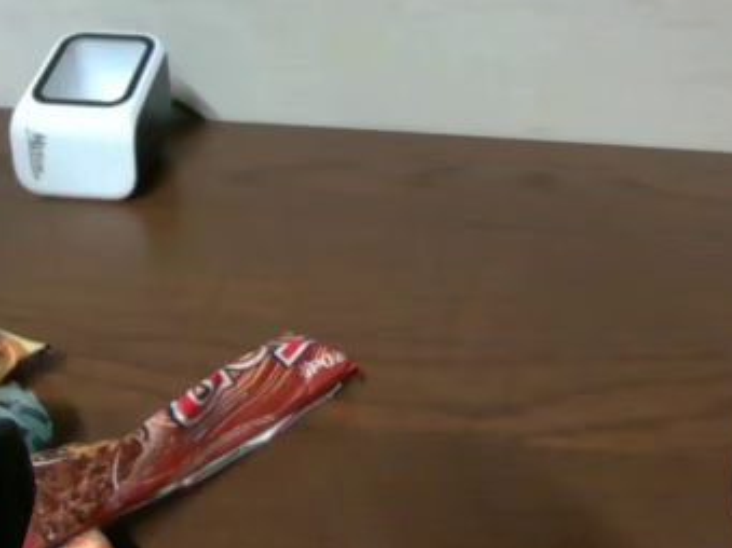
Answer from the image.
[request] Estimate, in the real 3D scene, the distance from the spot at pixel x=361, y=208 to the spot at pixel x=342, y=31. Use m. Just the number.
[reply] 0.167
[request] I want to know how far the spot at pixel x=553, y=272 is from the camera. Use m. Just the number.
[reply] 0.437
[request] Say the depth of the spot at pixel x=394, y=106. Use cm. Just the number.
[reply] 59.4
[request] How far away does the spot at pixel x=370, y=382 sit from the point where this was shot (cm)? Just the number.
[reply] 35.3
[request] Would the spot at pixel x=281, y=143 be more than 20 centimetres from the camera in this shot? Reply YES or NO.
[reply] YES
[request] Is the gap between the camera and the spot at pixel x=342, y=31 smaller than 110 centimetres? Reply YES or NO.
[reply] YES
